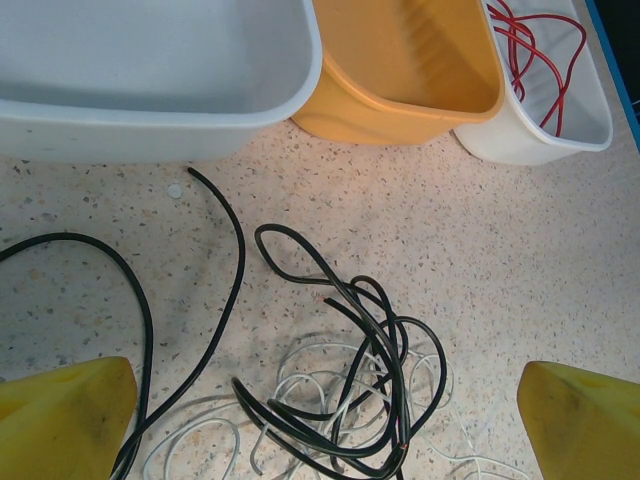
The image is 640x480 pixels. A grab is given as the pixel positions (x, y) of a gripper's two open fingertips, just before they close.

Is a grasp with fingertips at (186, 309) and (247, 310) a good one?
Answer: Yes

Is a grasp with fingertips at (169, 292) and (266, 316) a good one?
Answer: Yes

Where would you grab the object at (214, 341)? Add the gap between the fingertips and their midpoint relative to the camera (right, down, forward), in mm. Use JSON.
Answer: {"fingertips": [[197, 280], [253, 287]], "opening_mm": 28, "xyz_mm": [-47, 22, 195]}

